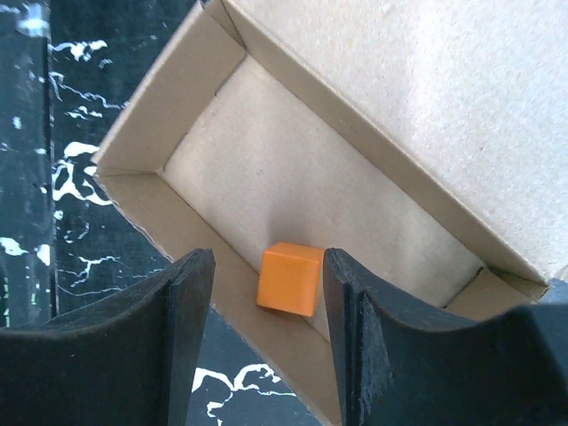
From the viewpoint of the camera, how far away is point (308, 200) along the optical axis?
0.194 m

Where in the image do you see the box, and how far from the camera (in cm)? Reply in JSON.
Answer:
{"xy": [294, 169], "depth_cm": 19.5}

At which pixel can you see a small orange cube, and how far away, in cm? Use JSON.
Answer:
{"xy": [289, 279], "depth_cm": 16.8}

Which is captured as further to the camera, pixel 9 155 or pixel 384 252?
pixel 9 155

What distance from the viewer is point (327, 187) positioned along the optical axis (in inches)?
7.51

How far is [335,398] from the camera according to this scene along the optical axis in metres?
0.162

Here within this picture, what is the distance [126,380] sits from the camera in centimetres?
6.0

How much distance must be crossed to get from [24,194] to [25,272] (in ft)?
0.185

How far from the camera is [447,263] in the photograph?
7.06 inches

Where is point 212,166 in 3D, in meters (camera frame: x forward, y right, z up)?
(0.207, -0.043, 0.029)

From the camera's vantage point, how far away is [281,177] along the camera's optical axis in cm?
19.7

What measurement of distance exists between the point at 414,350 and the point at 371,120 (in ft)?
0.315

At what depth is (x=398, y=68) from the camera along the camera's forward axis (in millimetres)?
129

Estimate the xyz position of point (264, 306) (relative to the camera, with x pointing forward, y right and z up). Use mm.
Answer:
(172, -10, -45)

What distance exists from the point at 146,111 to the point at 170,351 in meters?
0.123

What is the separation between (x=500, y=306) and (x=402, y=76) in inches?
3.98

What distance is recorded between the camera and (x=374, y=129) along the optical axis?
5.34 inches

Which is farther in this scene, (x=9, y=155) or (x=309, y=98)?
(x=9, y=155)

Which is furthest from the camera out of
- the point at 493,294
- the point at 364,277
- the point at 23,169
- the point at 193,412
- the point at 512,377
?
the point at 23,169
